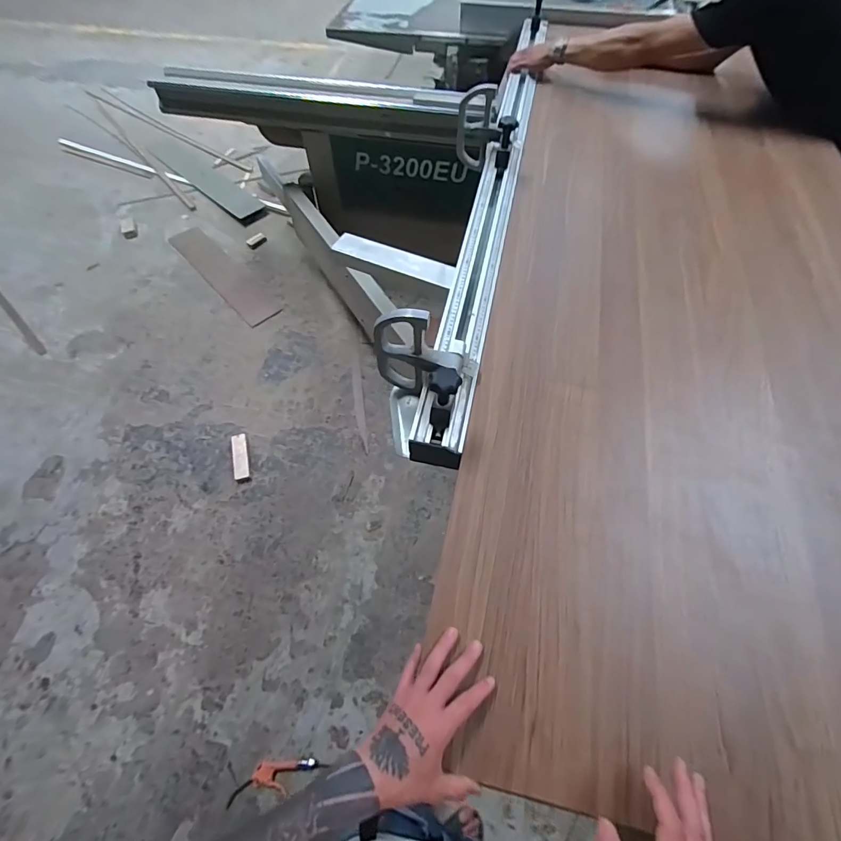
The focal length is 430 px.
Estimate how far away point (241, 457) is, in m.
1.669
